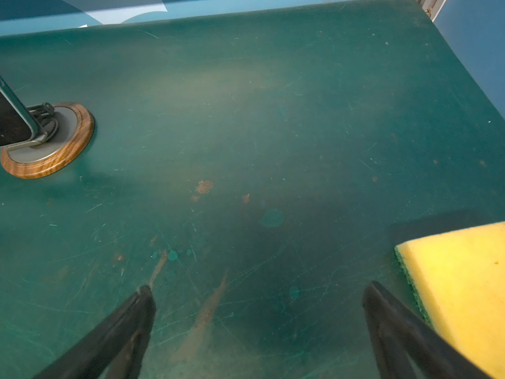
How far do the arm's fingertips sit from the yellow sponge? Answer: ~0.145 m
